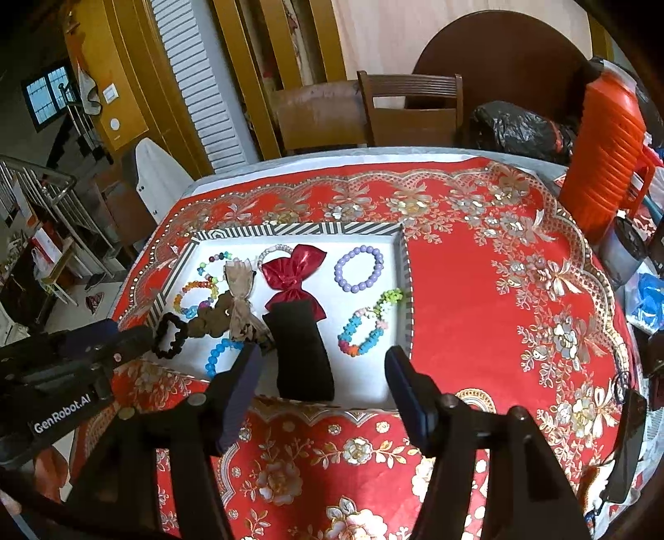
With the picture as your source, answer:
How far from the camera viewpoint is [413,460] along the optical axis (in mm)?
181

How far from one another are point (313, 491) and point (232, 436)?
174 mm

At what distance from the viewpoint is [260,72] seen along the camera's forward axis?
0.788 metres

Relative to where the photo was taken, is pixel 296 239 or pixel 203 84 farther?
pixel 203 84

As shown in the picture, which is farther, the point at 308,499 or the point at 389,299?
the point at 389,299

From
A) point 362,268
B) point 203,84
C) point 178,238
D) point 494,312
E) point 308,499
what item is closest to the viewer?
point 308,499

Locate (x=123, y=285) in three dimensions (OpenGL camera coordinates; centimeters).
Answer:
(-40.9, -0.4, -41.3)

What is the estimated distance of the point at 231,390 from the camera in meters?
0.086

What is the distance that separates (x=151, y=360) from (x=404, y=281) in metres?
0.344

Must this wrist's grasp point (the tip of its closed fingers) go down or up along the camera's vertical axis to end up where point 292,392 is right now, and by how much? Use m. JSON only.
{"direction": "down", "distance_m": 0.062}

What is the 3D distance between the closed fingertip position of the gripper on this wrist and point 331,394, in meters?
0.113

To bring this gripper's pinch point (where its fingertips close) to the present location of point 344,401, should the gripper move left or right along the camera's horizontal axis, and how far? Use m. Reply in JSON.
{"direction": "right", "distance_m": 0.022}

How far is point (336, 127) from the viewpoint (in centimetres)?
86.8

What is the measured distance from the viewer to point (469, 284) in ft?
0.926

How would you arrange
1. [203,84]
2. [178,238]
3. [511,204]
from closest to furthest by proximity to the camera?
[511,204], [178,238], [203,84]

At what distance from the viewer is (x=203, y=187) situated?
590mm

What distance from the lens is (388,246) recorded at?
0.338 metres

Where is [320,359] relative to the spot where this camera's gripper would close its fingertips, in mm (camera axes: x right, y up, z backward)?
(-1, -35, -104)

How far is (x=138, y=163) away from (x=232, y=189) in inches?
23.64

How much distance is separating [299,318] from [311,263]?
0.085 m

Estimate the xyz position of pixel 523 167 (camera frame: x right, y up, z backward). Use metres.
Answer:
(0.509, 0.292, -0.434)

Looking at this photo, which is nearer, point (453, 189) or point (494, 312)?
point (494, 312)

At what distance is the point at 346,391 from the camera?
234 mm

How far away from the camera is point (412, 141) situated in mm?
800

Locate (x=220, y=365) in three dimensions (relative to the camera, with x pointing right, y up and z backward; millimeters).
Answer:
(-118, -96, -272)

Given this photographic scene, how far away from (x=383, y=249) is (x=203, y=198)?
1.485 ft

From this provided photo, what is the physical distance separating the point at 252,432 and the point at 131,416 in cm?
19.1
